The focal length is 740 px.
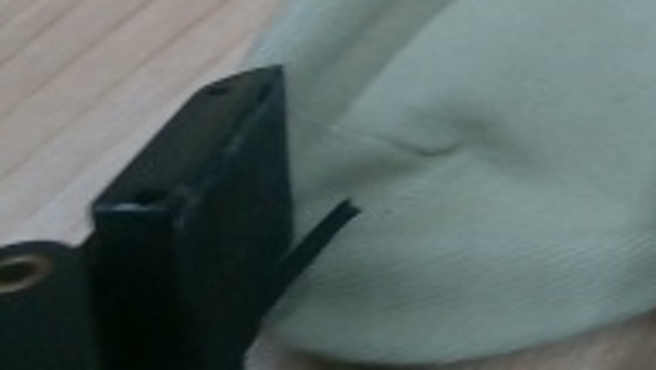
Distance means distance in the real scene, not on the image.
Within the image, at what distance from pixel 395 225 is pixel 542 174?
0.062 feet

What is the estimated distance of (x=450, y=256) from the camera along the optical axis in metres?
0.086

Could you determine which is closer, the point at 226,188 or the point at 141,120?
the point at 226,188

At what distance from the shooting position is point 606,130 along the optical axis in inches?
3.48

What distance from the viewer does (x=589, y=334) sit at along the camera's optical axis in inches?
3.53

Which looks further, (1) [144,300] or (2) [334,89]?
(2) [334,89]

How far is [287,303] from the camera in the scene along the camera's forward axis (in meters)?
0.090

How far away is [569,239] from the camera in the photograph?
8.4cm

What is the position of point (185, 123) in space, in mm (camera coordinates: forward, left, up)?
(80, 15, 7)

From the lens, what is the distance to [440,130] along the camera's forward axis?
3.58 inches

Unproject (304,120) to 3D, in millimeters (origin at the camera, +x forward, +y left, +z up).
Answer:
(96, 3, 8)

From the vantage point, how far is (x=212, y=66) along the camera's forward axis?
121 mm

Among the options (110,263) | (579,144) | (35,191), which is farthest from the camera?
(35,191)

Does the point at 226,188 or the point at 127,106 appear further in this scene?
the point at 127,106

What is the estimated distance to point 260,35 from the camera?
0.367ft

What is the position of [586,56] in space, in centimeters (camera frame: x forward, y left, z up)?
(9.1, -3.4, 1.7)

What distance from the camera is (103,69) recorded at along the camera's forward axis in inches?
4.88

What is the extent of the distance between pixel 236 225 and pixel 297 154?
0.82 inches

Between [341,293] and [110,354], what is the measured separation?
0.028m

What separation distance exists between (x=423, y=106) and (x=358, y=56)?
0.012m

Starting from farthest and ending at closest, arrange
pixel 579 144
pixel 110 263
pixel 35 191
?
1. pixel 35 191
2. pixel 579 144
3. pixel 110 263

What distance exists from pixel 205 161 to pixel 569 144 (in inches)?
1.74

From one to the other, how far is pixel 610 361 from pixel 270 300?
4.5 cm
